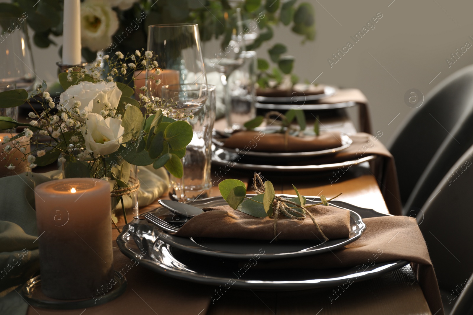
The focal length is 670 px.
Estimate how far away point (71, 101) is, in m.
0.652
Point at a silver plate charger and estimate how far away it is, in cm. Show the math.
Position in the image: (233, 270)
Endpoints: (121, 251), (408, 263)
Span in pixels = sqrt((408 - 121)**2 + (263 - 251)**2) = 287 px
True span ~ 26.2 cm
Depth = focal length * true span / span in pixels = 670 * 26.2 / 287 = 61.2 cm
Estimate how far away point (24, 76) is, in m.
0.907
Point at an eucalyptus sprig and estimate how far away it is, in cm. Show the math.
Position in the image: (267, 201)
Endpoints: (218, 188), (327, 205)
Span in pixels = sqrt((327 - 218)**2 + (205 - 188)**2) = 110 px
True span ~ 11.2 cm
Depth = focal length * true span / span in pixels = 670 * 11.2 / 110 = 68.2 cm
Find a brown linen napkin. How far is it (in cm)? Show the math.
Position in the image: (265, 225)
Endpoints: (174, 233), (349, 224)
Span in pixels = sqrt((349 - 174)**2 + (233 - 224)**2) = 175 px
True span ~ 16.7 cm
Depth = focal length * true span / span in pixels = 670 * 16.7 / 175 = 63.9 cm
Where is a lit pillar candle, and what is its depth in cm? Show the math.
Position in the image: (74, 236)
Endpoints: (73, 178), (74, 299)
Span in pixels = sqrt((74 - 73)**2 + (299 - 178)**2) = 121 px
True span ~ 10.6 cm
Depth = focal length * true span / span in pixels = 670 * 10.6 / 121 = 58.7 cm
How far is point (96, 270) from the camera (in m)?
0.593
